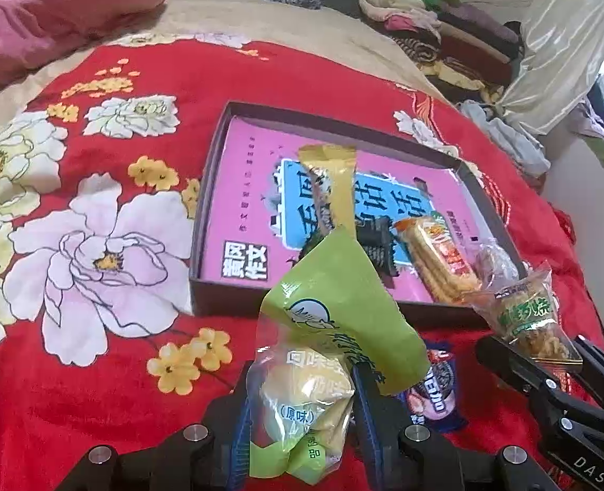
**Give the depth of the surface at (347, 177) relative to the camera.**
202 millimetres

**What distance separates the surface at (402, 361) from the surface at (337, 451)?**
41 millimetres

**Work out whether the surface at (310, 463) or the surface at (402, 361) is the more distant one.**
The surface at (402, 361)

